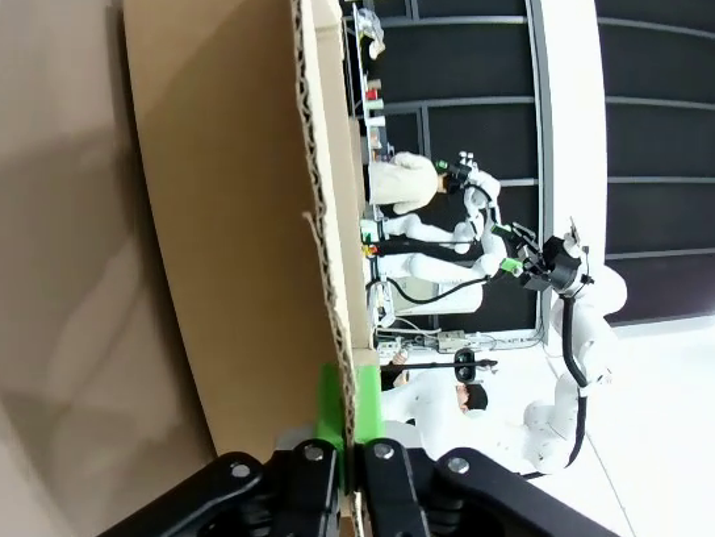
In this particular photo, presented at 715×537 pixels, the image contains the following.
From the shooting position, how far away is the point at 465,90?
4.59 meters

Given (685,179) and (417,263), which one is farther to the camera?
(685,179)

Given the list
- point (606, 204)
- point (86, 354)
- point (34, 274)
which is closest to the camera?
point (34, 274)

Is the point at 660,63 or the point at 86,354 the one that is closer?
the point at 86,354

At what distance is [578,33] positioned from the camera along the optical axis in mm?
4027

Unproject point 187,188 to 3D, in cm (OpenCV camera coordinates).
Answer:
(-8.6, -4.0, 22.8)

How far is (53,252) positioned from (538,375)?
17.035ft

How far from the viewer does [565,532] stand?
0.08 m

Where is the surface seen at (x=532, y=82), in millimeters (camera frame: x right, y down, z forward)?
(1836, -1927, 4484)

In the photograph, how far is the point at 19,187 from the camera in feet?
0.48

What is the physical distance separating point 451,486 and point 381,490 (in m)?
0.02

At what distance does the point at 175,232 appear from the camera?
0.23m

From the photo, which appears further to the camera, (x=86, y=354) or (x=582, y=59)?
(x=582, y=59)

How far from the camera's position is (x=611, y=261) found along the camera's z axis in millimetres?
4938

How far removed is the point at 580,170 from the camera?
4510mm

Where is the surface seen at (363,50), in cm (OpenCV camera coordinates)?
(6.6, -207.3, 423.3)

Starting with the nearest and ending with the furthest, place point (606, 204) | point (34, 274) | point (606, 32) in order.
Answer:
1. point (34, 274)
2. point (606, 32)
3. point (606, 204)

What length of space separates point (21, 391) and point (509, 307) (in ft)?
18.43

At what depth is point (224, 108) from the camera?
0.717 ft

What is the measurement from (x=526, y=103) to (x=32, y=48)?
16.642 feet

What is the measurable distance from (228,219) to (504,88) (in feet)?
16.24

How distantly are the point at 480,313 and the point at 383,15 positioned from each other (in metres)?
3.49

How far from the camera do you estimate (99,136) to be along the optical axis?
20.1 cm
